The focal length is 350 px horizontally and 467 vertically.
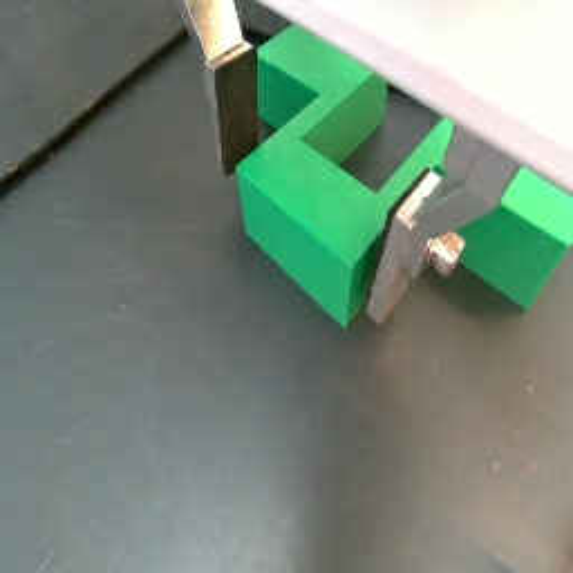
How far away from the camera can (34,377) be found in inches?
5.57

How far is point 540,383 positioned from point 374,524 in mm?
74

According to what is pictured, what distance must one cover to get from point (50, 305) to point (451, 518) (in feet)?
0.565

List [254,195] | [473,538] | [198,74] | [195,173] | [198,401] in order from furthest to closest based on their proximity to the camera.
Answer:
[198,74] > [195,173] > [254,195] > [198,401] > [473,538]

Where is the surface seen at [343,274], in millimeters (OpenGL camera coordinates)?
(23, 4, -125)

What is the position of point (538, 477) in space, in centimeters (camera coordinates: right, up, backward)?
(8.4, -4.6, -11.3)

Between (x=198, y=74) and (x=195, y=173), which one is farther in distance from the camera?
(x=198, y=74)

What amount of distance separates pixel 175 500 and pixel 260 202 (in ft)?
0.301

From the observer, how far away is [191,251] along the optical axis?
0.550 ft

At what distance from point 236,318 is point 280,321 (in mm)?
19

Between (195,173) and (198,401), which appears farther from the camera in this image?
(195,173)

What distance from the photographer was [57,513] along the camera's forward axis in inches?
4.61

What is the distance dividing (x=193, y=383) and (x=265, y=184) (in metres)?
0.069

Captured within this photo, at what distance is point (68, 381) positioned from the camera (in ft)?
0.458

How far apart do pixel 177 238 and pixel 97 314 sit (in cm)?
4.5

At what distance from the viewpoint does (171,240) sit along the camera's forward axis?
0.172m

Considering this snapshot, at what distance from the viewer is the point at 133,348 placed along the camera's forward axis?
0.145 metres

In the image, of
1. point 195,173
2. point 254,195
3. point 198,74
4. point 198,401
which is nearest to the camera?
point 198,401

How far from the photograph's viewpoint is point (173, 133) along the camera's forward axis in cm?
21.3

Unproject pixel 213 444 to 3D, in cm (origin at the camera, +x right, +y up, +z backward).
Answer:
(-2.4, -4.2, -12.5)

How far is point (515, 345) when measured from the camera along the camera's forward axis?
0.135 metres

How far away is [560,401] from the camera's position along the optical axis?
12.4 cm

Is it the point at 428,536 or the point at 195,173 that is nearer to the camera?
the point at 428,536
